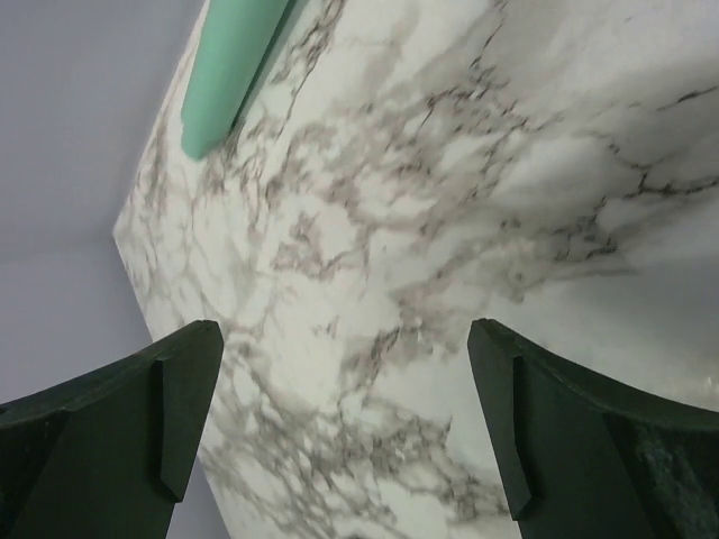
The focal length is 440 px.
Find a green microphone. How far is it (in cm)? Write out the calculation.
Location: (240, 28)
Edges: (195, 56), (252, 83)
Size in the image = sqrt((252 - 195)^2 + (83 - 56)^2) = 63 px
True size: about 3.5 cm
Distance from the camera = focal length * true size / size in the image = 440 * 3.5 / 63 = 24.4 cm
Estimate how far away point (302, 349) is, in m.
0.32
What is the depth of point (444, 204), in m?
0.19
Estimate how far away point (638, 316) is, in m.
0.15
